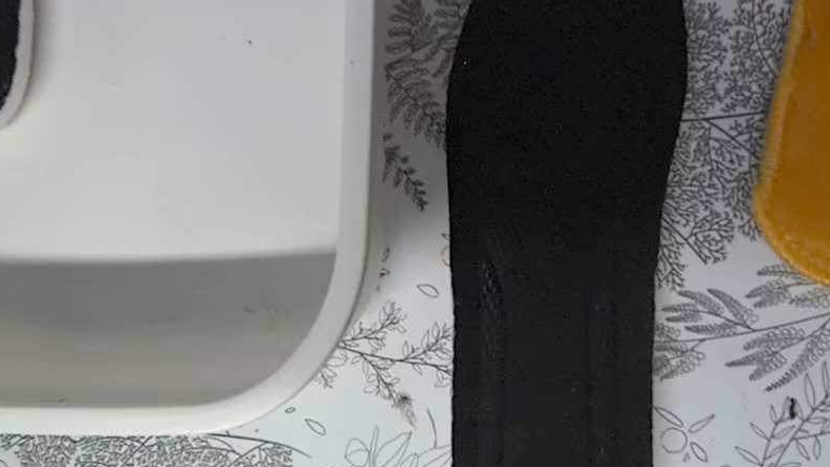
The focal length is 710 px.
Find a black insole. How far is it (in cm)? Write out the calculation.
Location: (572, 47)
Opposite edges: (450, 242), (655, 259)
Size in the image = sqrt((655 - 450)**2 + (259 - 242)**2) = 206 px
Actual size ~ 6.7 cm
Distance from the camera = focal length * actual size / size in the image = 710 * 6.7 / 206 = 23.1 cm
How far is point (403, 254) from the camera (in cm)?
25.3
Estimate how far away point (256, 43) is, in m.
0.265
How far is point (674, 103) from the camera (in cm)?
23.0
